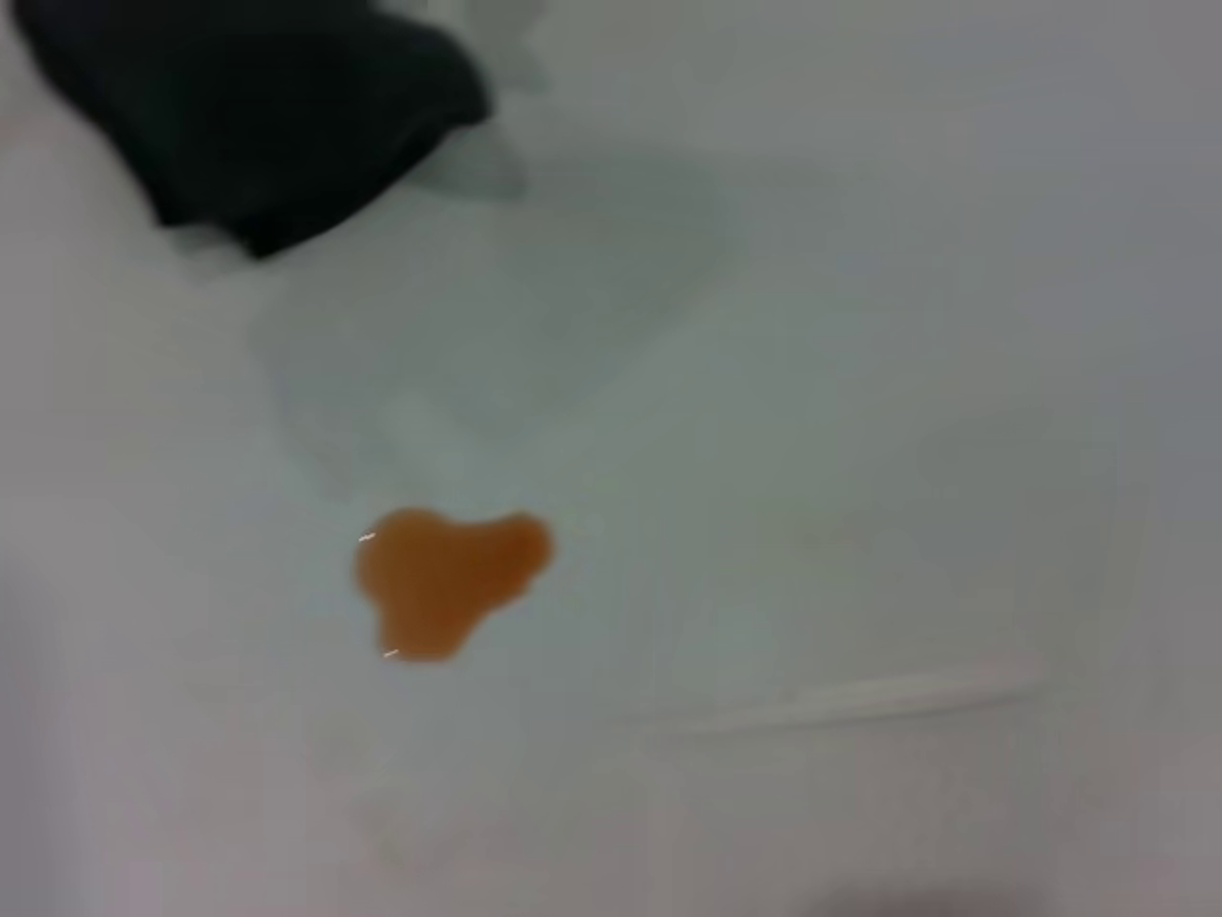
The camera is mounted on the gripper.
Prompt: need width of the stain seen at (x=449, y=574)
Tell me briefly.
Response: Somewhere near 39 mm.

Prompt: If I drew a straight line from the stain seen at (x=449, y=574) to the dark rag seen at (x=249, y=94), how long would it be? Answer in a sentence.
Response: I'd say 129 mm.

